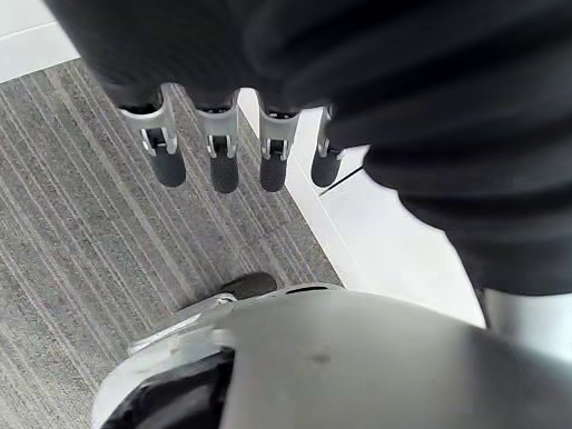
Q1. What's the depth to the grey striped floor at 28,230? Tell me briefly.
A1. Around 49.6 centimeters.

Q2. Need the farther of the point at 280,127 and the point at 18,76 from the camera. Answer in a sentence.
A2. My answer is the point at 18,76.

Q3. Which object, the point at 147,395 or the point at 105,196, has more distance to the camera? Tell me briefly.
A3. Probably the point at 105,196.

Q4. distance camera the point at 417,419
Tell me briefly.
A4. Around 4.9 centimeters.

